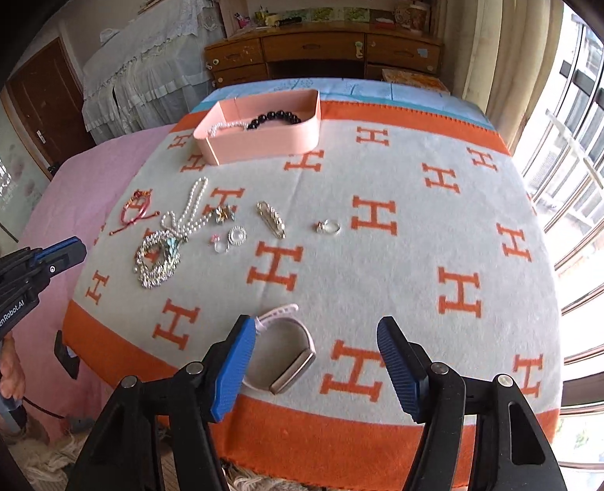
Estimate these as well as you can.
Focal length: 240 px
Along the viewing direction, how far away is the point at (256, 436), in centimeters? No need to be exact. approximately 15 cm
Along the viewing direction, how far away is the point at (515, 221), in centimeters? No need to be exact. approximately 22 cm
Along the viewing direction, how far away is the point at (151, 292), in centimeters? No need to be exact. approximately 24 cm
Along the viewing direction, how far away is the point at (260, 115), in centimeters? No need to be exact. approximately 39 cm
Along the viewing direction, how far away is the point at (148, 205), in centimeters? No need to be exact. approximately 32 cm
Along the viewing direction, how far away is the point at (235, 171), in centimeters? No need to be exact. approximately 32 cm
